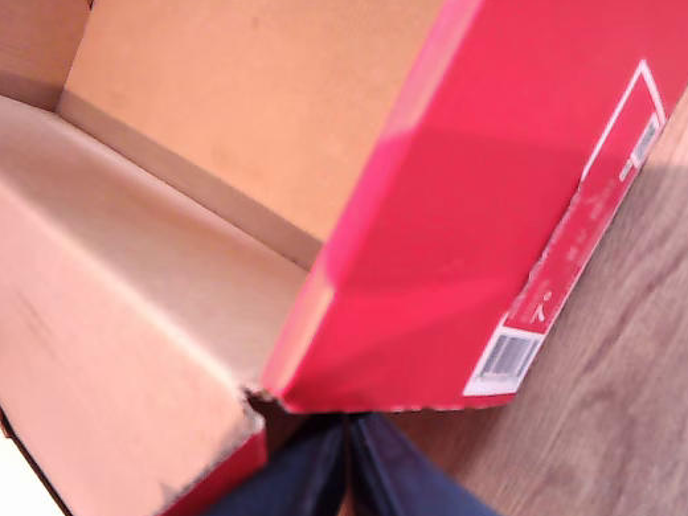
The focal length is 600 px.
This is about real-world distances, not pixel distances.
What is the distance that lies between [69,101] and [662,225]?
0.31 metres

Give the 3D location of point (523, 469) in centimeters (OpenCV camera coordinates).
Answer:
(5.6, 6.7, 18.8)

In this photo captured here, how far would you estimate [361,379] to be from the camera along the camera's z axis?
0.11 m

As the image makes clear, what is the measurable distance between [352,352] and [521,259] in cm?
5.3

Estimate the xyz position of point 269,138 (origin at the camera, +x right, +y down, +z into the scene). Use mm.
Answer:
(-32, -51, 255)

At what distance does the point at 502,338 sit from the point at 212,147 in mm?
175

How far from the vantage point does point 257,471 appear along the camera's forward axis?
0.09m

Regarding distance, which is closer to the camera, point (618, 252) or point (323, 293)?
point (323, 293)

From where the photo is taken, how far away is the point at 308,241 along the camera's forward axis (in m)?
0.24

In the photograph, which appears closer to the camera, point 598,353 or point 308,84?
point 598,353

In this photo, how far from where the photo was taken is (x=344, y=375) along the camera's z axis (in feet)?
0.34

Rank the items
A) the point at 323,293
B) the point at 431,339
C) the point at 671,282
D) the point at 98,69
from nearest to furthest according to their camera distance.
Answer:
1. the point at 323,293
2. the point at 431,339
3. the point at 671,282
4. the point at 98,69

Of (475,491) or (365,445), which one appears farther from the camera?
(475,491)

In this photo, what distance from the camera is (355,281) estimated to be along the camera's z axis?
9.4 centimetres

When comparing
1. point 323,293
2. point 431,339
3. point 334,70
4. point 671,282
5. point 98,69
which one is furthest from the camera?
point 98,69

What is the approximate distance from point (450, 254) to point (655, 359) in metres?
0.10

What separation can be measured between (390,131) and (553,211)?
0.06m

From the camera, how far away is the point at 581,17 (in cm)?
10.7

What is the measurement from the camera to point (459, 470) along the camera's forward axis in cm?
19.9

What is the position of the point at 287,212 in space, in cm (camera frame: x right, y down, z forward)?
(-2.3, -1.9, 24.6)

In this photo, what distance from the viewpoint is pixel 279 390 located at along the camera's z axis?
9.4 cm

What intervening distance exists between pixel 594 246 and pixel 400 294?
0.09 m

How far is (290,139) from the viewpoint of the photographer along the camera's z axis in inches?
9.79
